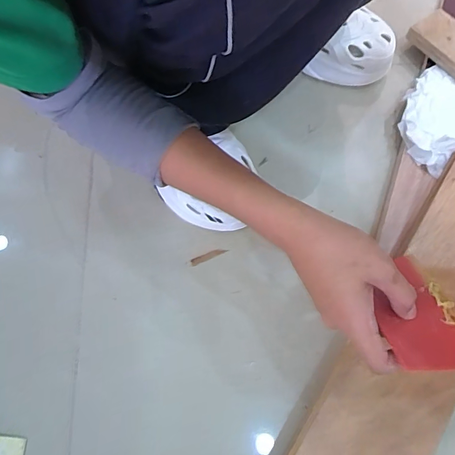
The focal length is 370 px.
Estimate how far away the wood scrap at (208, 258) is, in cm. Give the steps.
Opposite edges: (190, 264), (226, 249)
Physical size ≈ 4.8 cm
Size in pixels = √((226 - 190)² + (264 - 249)²) = 39 px
Depth = focal length · physical size / size in pixels = 370 · 4.8 / 39 = 45.5 cm
